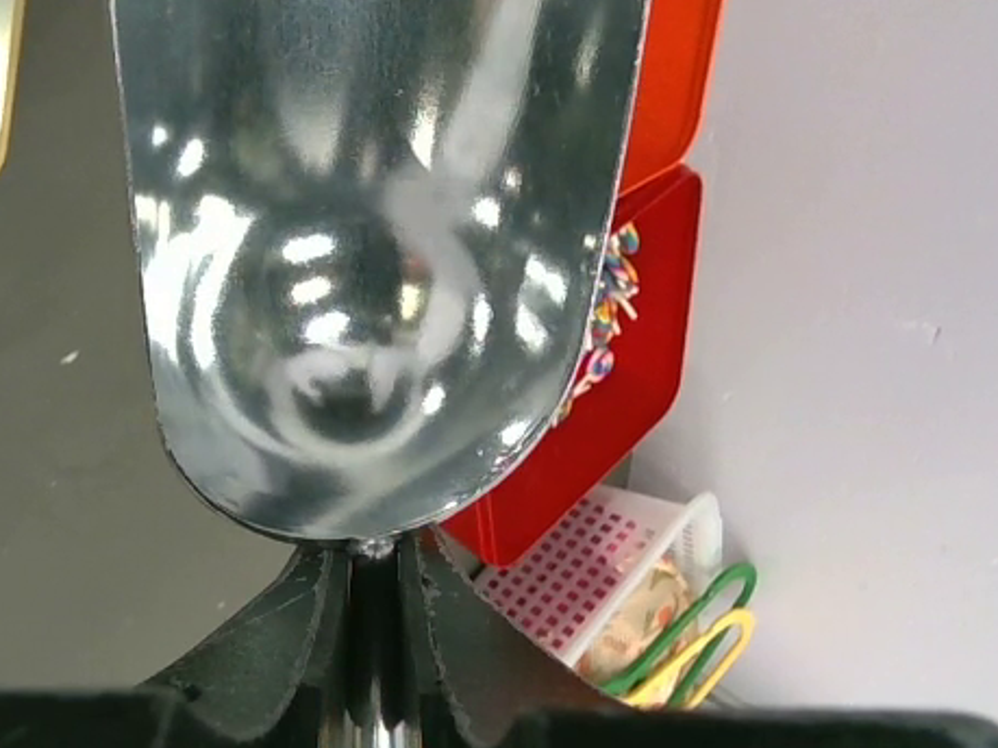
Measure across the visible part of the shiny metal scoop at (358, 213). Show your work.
Actual size: about 6.1 cm
Edges: (133, 213), (609, 213)
Size in pixels = 609 - 133 = 476 px
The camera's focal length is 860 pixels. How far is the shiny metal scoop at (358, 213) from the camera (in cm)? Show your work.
Depth = focal length * actual size / size in pixels = 860 * 6.1 / 476 = 11.0 cm
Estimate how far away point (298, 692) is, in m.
0.07
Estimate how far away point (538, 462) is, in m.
0.55
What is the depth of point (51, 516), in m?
0.33
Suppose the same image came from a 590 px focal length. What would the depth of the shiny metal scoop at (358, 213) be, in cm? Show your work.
Depth = focal length * actual size / size in pixels = 590 * 6.1 / 476 = 7.6 cm
